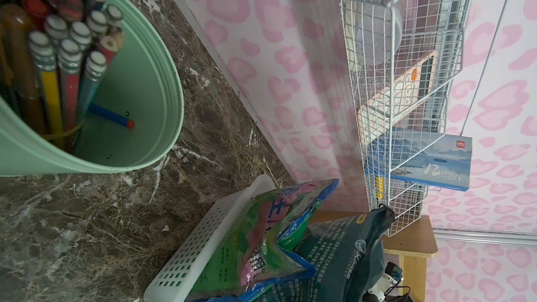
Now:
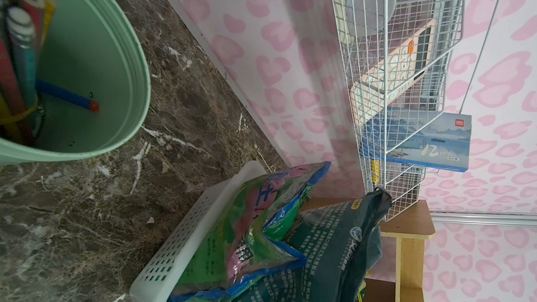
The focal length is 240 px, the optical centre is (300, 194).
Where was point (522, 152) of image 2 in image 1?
[523, 173]
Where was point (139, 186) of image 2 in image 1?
[157, 195]
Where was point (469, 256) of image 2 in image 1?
[471, 274]
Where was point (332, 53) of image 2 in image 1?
[340, 76]
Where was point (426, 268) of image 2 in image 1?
[428, 285]
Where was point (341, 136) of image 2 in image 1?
[346, 152]
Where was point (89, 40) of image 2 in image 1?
[132, 68]
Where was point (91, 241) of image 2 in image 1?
[112, 246]
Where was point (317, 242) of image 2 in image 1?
[324, 252]
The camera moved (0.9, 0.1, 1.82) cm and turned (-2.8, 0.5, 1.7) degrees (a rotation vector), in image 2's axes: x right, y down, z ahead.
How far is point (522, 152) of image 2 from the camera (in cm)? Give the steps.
Same point in image 1: (523, 173)
Lens distortion: small
Without the rotation = (523, 173) rotated by (2.8, -0.5, -1.7) degrees = (520, 155)
Shift in y = 155 - 152 = 3 px, too small to triangulate
Depth by eye ~ 59.4 cm
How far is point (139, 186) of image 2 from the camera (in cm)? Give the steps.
Same point in image 1: (157, 195)
Lens distortion: small
Without the rotation = (157, 195) rotated by (2.8, -0.5, -1.7) degrees = (154, 188)
Shift in x = 154 - 139 = 15 px
Pixels from centre = 154 - 300 = -146 px
Depth = (focal length * move right - pixels from centre * move ahead) / shift = (240 * 0.9 - (-146) * 1.82) / 15 = (216 - (-265.72)) / 15 = 481.72 / 15 = 32.1 cm
